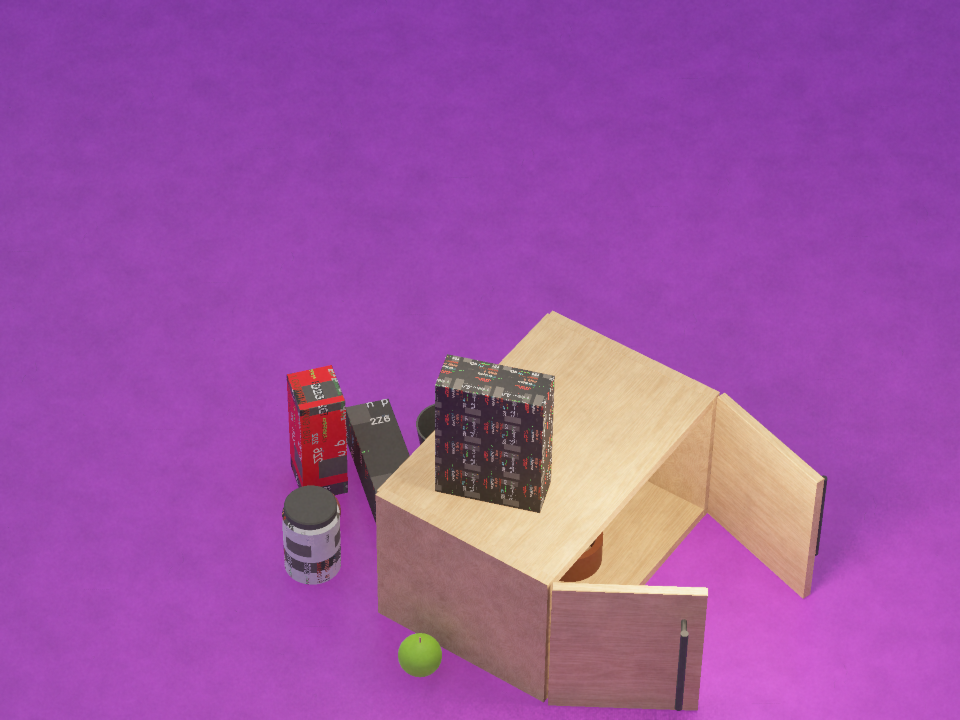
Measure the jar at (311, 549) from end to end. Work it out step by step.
Physical size ≈ 14.6 cm
Edges: (309, 486), (313, 584)
Apparent size = √((313 - 309)² + (584 - 486)²) = 98 px
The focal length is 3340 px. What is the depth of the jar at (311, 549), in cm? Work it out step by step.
Distance = focal length × physical size / apparent size = 3340 × 14.6 / 98 = 497.6 cm
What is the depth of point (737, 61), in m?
5.616
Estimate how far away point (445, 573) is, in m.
4.605
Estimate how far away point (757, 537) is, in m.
4.815
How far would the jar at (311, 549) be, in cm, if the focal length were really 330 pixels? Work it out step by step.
Distance = focal length × physical size / apparent size = 330 × 14.6 / 98 = 49.2 cm
